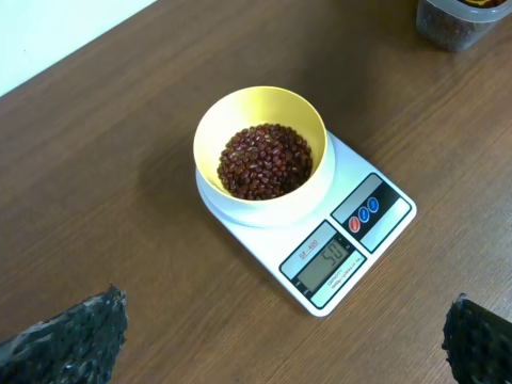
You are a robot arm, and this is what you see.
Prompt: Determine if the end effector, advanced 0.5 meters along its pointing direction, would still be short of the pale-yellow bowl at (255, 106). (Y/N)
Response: N.

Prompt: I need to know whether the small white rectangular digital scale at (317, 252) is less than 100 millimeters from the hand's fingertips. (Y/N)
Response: N.

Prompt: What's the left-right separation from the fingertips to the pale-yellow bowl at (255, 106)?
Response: Relative to the jaws, the side-to-side position of the pale-yellow bowl at (255, 106) is 0.035 meters to the left.

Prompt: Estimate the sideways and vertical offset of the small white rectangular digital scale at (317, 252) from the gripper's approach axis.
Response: To center the small white rectangular digital scale at (317, 252) on the tool axis, the gripper moves 0.026 meters to the right and 0.125 meters down.

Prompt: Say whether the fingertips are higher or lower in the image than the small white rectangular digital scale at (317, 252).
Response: In the image, the fingertips appear lower than the small white rectangular digital scale at (317, 252).

